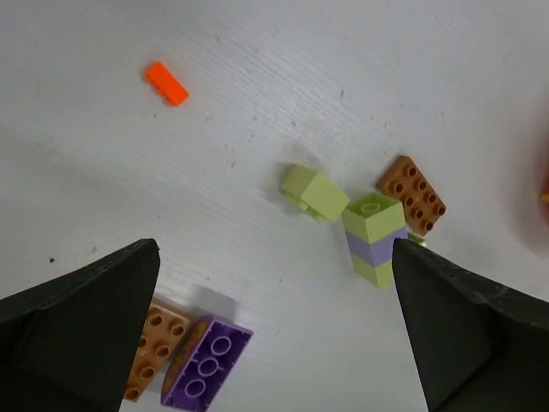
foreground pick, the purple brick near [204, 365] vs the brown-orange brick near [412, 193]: purple brick
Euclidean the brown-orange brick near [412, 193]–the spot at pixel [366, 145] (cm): 5.4
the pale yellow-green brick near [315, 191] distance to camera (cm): 23.8
